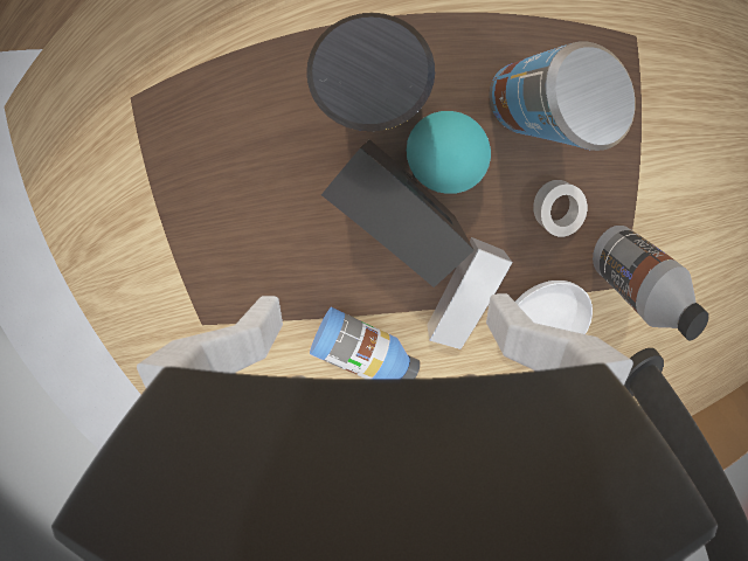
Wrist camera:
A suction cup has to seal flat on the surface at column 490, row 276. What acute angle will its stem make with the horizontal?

90 deg

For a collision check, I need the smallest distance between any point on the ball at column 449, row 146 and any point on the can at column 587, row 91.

2.3 centimeters

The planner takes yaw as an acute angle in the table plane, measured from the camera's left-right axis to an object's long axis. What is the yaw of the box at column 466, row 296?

71 deg

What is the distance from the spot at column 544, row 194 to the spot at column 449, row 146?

12.2 centimeters

